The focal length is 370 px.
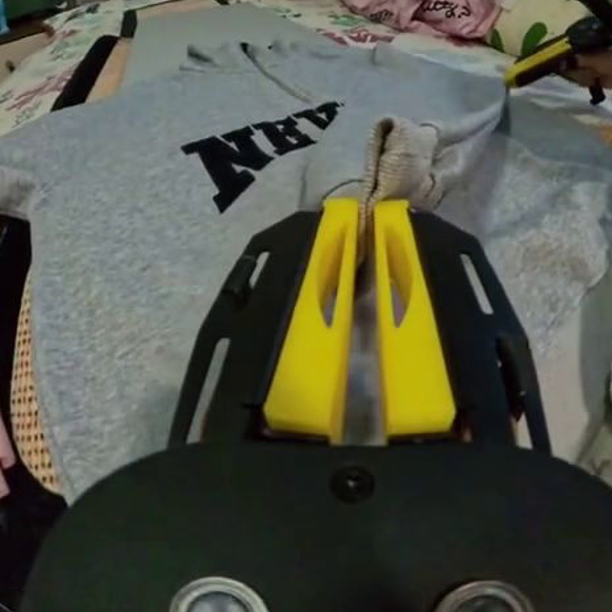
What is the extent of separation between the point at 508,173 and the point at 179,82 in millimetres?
724

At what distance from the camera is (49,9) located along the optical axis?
1674mm

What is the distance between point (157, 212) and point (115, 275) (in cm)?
10.7

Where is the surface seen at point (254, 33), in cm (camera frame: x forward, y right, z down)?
(105.9, -21.3, -92.5)

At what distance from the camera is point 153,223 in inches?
17.28

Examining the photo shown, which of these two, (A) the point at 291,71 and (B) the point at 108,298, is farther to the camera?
(A) the point at 291,71

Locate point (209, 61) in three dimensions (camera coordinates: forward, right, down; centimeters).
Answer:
(76.7, -25.9, -57.8)

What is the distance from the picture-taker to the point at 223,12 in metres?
1.40

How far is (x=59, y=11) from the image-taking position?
172.9 cm

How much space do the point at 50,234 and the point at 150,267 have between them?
164 millimetres

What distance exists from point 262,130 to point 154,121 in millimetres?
216

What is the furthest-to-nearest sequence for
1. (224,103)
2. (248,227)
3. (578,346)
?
(224,103) → (248,227) → (578,346)

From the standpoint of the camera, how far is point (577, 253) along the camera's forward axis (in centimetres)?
36.0

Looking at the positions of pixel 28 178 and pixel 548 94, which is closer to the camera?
pixel 28 178

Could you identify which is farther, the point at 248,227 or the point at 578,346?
the point at 248,227

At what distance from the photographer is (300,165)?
49.4 cm

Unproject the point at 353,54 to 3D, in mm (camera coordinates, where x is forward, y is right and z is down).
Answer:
(828, 114, -661)

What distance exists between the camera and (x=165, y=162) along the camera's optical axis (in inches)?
20.29

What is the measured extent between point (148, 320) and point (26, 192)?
32.6cm

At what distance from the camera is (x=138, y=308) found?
1.204 ft

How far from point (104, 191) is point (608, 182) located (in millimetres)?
748

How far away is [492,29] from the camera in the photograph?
99.8cm

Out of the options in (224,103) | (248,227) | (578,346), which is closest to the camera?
(578,346)
